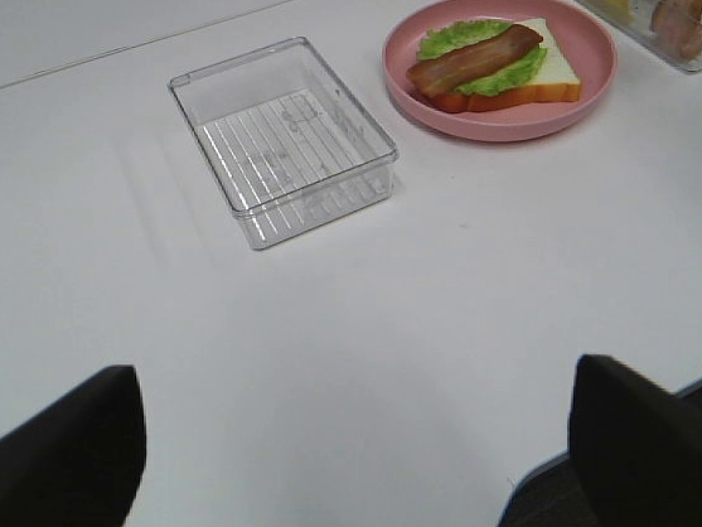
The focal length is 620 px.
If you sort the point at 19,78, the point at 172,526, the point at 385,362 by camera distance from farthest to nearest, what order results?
1. the point at 19,78
2. the point at 385,362
3. the point at 172,526

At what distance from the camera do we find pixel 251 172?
0.53 m

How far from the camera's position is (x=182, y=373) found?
41.2 cm

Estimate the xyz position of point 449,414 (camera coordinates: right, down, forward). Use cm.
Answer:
(5.9, 9.1, 38.0)

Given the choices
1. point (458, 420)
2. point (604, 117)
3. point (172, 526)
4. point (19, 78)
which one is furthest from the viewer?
point (19, 78)

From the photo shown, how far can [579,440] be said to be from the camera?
0.389 ft

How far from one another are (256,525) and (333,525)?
42 millimetres

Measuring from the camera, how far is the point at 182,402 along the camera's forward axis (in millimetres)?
399

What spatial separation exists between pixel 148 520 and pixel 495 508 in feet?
0.63

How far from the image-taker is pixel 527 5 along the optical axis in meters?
0.61

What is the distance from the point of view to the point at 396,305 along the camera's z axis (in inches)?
17.03

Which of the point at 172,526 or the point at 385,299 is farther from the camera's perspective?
the point at 385,299

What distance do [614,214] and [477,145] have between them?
12.6 cm

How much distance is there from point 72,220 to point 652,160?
0.47 meters

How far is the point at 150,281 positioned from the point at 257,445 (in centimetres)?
15.8

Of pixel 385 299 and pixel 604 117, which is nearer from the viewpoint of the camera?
pixel 385 299

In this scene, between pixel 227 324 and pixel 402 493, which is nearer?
pixel 402 493

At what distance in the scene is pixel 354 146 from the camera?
0.54m

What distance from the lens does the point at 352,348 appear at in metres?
0.41

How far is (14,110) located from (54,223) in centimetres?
18.0

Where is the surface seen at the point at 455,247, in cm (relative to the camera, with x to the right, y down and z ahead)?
(7.8, -1.2, 46.2)

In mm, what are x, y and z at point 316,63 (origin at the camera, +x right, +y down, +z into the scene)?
(-31, -179, 552)

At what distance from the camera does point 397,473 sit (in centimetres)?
36.0
